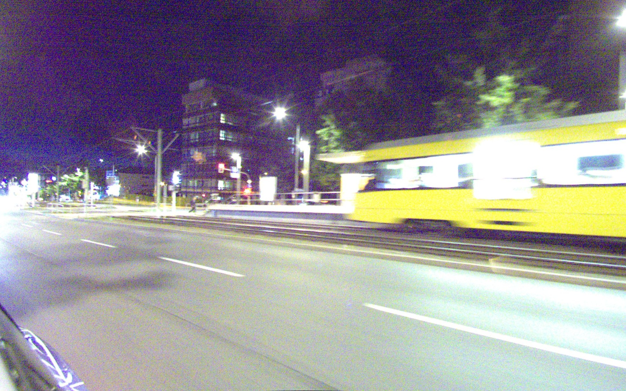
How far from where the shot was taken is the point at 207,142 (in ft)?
255

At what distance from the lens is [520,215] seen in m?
9.85

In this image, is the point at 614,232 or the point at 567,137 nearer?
the point at 614,232

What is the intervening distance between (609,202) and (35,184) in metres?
58.1

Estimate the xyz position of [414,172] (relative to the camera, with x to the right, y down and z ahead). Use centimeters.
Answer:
(476, -97, 1452)

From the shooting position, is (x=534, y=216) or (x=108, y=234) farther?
(x=108, y=234)

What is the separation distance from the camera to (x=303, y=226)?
16.9 meters

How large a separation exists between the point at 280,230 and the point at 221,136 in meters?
64.6

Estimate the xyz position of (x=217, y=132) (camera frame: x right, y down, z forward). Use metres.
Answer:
(-20.95, -13.84, 75.02)

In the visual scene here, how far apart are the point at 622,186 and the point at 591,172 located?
3.30ft

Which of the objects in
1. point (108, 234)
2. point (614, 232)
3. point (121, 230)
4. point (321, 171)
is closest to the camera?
point (614, 232)

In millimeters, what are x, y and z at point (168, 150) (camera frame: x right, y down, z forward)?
(-11864, -3671, 27647)

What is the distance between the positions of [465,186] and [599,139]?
356cm

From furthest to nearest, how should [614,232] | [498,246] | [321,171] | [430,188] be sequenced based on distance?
[321,171], [430,188], [498,246], [614,232]

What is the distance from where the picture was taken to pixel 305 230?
16044 mm

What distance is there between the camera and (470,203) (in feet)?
35.5

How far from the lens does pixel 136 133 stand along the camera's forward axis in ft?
84.3

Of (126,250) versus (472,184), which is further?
(472,184)

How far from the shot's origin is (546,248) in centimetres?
983

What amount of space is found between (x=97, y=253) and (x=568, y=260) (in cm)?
1214

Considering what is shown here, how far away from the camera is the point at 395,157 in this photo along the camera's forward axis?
41.8 feet

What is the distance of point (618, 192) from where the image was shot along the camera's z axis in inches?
330

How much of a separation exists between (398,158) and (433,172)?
1.55m
